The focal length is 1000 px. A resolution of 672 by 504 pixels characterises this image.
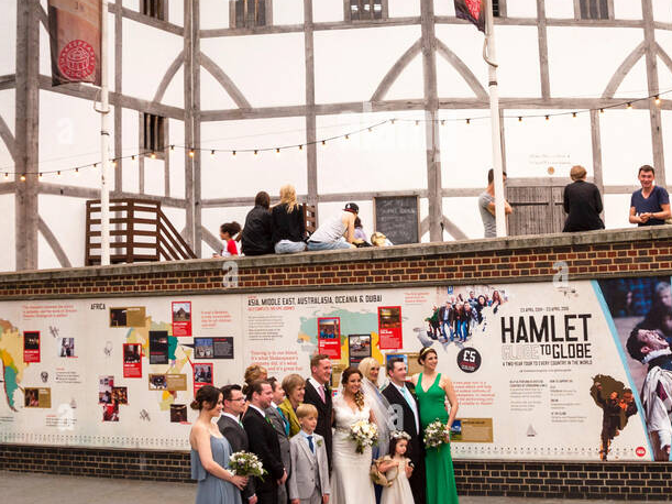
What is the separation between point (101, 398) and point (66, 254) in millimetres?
6556

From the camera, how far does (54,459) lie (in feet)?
48.2

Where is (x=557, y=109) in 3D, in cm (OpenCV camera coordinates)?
(492, -317, 2182)

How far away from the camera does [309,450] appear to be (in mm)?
9325

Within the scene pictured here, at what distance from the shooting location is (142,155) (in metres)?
21.6

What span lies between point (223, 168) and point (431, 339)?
1145 centimetres

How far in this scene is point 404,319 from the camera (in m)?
12.5

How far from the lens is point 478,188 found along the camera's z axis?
70.3 ft

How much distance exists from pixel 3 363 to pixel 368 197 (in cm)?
914

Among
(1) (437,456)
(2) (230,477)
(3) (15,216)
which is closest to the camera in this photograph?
(2) (230,477)

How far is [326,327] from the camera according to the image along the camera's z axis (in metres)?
12.9

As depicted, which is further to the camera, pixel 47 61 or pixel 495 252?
pixel 47 61

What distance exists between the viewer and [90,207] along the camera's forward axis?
20578 mm

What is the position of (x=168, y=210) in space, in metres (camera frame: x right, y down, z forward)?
(-3.66, -0.92, 22.21)

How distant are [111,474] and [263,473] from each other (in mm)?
6486

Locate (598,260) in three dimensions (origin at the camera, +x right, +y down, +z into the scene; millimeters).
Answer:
(3066, 96, 11507)

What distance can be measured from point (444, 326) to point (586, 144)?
431 inches

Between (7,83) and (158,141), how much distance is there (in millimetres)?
3646

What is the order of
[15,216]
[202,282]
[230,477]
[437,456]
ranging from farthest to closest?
[15,216]
[202,282]
[437,456]
[230,477]

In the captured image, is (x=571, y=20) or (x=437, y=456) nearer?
(x=437, y=456)

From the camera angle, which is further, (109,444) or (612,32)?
(612,32)

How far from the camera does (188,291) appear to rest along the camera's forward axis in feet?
45.3

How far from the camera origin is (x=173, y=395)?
13.8 m
